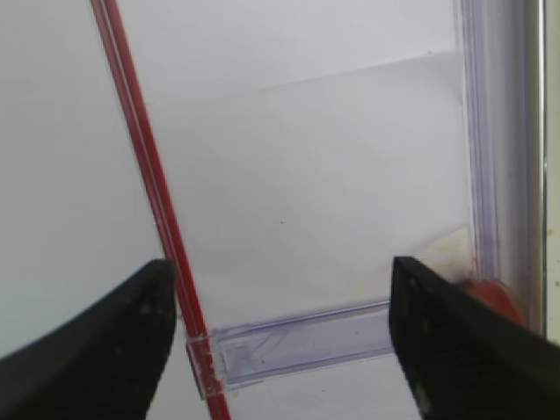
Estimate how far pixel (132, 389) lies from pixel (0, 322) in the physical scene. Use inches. 7.5
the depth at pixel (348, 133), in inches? 8.4
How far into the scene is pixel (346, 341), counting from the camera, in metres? 0.255
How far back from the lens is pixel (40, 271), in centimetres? 22.9
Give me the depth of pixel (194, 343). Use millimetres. 249
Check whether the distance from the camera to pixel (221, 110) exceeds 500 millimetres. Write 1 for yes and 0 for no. 0
